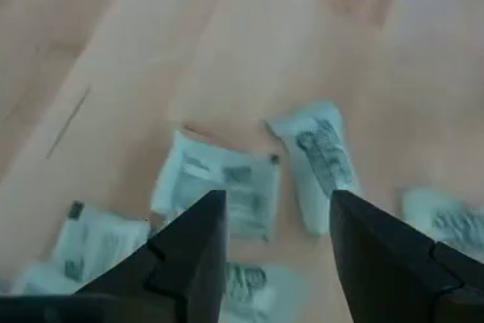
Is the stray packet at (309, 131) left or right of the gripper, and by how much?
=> From here, 1.6 centimeters right.
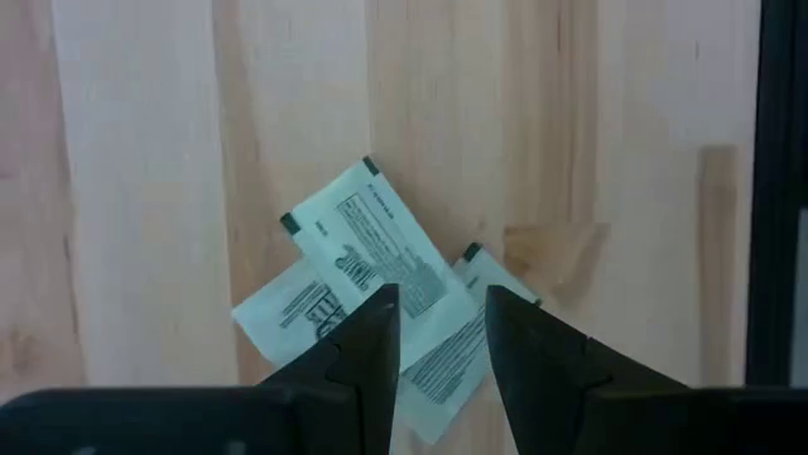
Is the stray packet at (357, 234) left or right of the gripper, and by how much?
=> From here, 2.6 centimeters left.
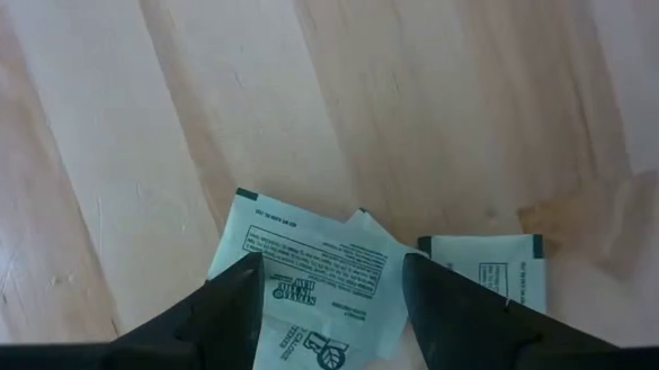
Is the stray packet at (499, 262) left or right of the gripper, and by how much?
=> From here, 4.9 centimeters right.
